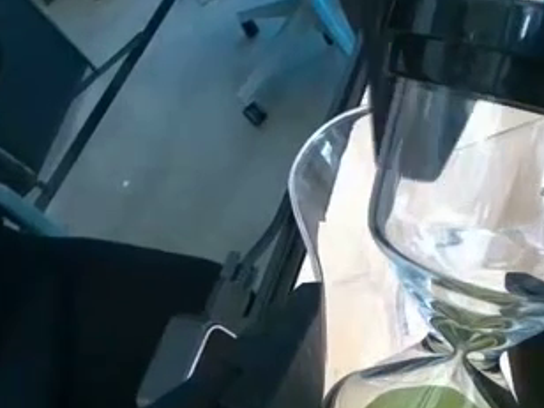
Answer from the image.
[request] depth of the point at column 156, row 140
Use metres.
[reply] 1.815 m
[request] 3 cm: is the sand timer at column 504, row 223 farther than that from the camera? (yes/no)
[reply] yes
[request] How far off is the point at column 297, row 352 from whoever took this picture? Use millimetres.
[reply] 76 mm
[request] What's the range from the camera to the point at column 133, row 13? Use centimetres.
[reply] 233.7 cm
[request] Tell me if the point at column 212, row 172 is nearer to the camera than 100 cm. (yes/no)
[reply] no
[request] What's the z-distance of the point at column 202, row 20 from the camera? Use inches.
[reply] 81.9 in
